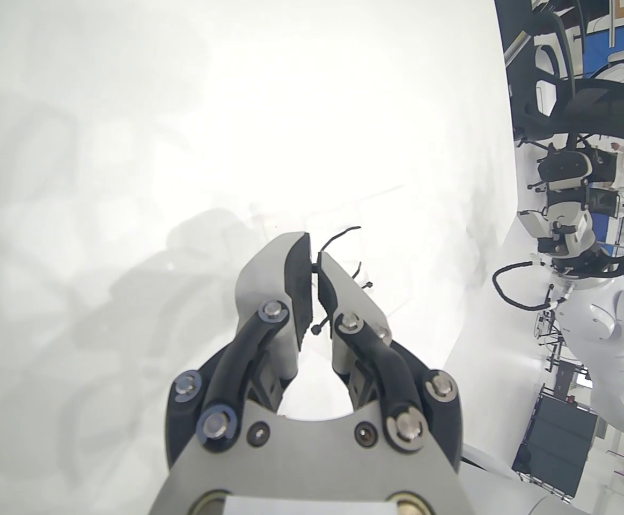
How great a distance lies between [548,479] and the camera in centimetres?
399.8

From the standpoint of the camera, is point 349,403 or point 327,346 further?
point 349,403

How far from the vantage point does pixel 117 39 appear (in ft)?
0.328

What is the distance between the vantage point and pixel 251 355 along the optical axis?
0.077 metres

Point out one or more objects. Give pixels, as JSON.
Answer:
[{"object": "black zip tie", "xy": [339, 235]}]

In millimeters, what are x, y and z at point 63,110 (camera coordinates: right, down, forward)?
(-99, -58, 94)

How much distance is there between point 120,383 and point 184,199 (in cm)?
9.8

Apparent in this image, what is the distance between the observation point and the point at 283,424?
0.061 metres

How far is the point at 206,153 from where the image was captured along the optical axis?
0.132 m

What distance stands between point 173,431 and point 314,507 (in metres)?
0.040

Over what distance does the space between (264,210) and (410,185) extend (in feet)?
0.546

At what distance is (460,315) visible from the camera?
399 millimetres

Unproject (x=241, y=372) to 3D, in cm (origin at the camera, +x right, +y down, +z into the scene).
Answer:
(-2.0, 3.2, 7.2)

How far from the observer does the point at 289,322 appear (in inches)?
3.41

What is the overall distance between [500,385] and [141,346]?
13.938 ft

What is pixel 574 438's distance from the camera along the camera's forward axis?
13.304 ft

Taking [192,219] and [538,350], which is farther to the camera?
[538,350]

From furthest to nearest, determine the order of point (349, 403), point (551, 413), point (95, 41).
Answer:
point (551, 413) → point (349, 403) → point (95, 41)
